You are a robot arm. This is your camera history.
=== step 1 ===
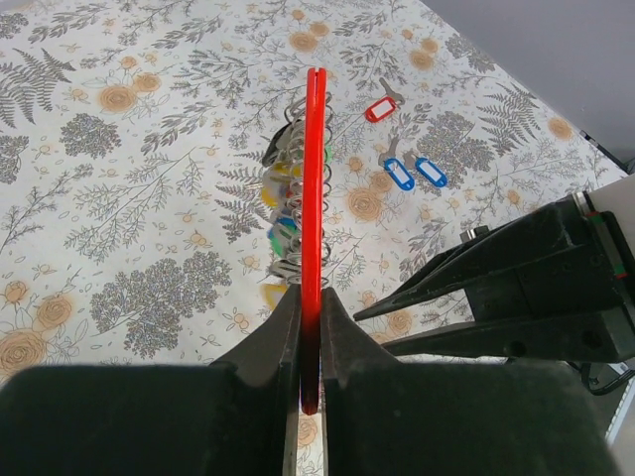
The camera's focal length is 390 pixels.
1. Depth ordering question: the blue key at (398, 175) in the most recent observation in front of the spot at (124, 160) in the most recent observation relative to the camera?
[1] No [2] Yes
1
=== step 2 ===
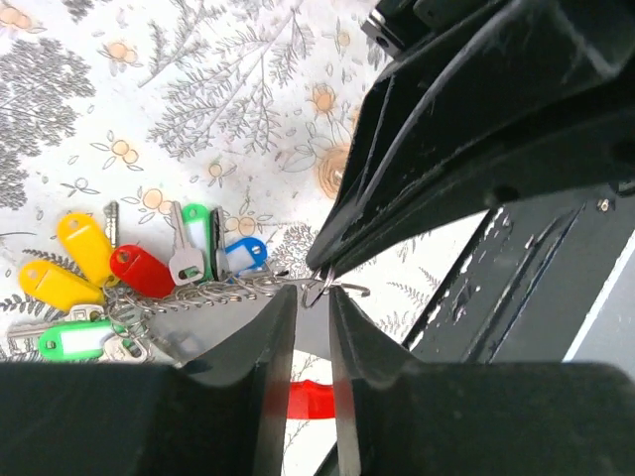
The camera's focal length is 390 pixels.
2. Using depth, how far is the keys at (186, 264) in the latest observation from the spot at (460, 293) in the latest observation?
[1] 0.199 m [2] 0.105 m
1
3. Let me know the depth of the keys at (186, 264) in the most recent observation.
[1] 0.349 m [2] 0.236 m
2
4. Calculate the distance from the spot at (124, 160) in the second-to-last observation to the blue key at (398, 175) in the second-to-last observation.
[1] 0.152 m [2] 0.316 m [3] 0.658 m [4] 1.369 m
2
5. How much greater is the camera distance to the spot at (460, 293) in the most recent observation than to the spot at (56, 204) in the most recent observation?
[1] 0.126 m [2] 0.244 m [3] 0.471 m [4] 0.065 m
4
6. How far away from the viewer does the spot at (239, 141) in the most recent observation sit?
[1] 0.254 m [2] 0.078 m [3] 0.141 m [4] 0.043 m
1
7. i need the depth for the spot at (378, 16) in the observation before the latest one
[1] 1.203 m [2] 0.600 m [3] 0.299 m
2
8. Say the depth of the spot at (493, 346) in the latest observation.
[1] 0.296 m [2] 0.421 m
1
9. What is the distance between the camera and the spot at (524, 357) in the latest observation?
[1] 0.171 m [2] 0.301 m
2
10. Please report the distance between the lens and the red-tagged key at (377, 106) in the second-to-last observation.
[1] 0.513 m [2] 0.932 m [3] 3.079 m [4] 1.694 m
1
